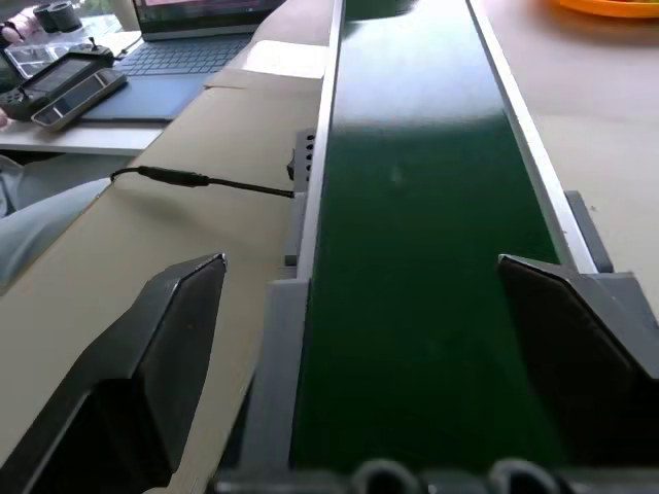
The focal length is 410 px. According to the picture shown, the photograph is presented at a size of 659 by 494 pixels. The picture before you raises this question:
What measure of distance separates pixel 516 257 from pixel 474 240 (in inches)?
1.33

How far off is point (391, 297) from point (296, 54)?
0.989 feet

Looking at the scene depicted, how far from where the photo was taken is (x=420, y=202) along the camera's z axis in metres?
0.145

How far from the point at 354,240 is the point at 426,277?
2.8 centimetres

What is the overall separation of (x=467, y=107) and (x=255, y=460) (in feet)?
0.521

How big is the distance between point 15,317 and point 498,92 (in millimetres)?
269

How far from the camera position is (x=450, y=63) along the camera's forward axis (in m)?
0.199

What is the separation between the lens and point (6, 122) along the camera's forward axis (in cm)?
50.3

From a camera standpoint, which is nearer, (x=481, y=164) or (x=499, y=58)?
(x=481, y=164)

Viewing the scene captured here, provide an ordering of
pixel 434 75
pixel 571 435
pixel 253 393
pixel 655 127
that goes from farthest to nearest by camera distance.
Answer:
1. pixel 655 127
2. pixel 434 75
3. pixel 253 393
4. pixel 571 435

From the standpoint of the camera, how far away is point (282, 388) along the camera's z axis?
0.101 m

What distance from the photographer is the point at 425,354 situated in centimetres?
10.8

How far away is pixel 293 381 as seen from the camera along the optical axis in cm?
10.1

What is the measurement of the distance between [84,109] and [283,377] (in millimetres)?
523

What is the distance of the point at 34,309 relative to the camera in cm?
21.6

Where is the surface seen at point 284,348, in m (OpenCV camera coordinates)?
(-0.012, 0.027, 0.108)

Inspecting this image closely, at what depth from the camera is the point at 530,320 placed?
0.086 metres

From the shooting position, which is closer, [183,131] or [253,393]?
[253,393]

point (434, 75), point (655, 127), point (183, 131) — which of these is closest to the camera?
point (434, 75)

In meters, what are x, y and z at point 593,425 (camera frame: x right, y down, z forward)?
(0.044, 0.030, 0.066)

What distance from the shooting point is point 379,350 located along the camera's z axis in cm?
11.2

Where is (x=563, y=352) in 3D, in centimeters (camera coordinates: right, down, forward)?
(4.3, 1.9, 7.3)

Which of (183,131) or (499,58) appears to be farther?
(183,131)
